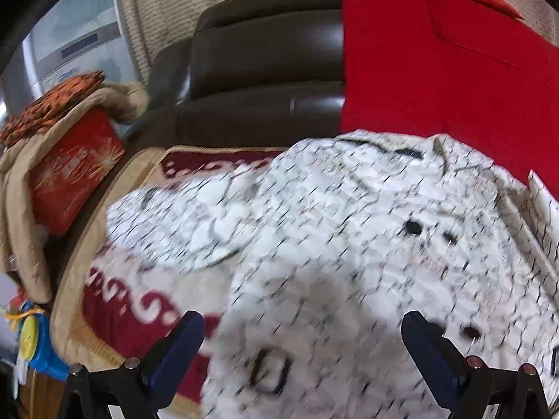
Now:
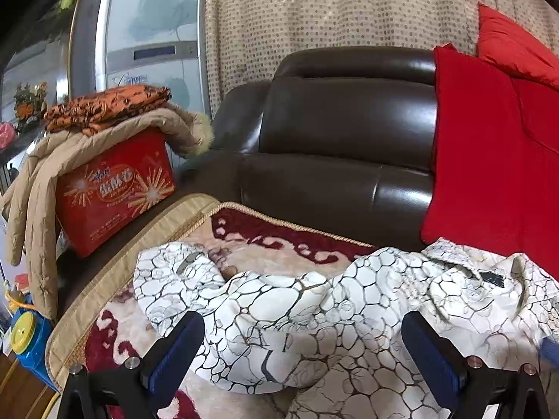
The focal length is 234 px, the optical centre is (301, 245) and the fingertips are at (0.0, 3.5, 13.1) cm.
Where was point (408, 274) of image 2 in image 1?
[320, 153]
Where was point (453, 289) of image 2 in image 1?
[366, 158]
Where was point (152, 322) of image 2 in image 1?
[129, 250]
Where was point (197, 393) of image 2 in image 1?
[172, 287]
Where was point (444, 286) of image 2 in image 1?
[356, 156]
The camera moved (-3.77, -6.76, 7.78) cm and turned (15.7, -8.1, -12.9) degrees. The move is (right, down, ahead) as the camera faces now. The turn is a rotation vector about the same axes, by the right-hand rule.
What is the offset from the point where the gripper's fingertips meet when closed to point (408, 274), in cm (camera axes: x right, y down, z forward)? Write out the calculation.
Same point in image 1: (320, 153)
Lens distortion: too large to triangulate
Estimated depth ≈ 27.7 cm
Right of the camera ≈ 13.8 cm
Down from the camera ≈ 3.7 cm
From the fingertips = (right, down, depth) - fingertips = (13.8, 3.7, 27.7) - (0.0, 3.5, 13.1) = (13.8, 0.2, 14.6) cm
Between the fingers? no
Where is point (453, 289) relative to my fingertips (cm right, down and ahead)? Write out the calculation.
Same point in image 1: (366, 158)
Lens distortion: too large to triangulate
Estimated depth ≈ 25.8 cm
Right of the camera ≈ 20.3 cm
Down from the camera ≈ 5.8 cm
From the fingertips = (right, down, depth) - fingertips = (20.3, 5.8, 25.8) - (0.0, 3.5, 13.1) = (20.3, 2.3, 12.7) cm
Between the fingers? no
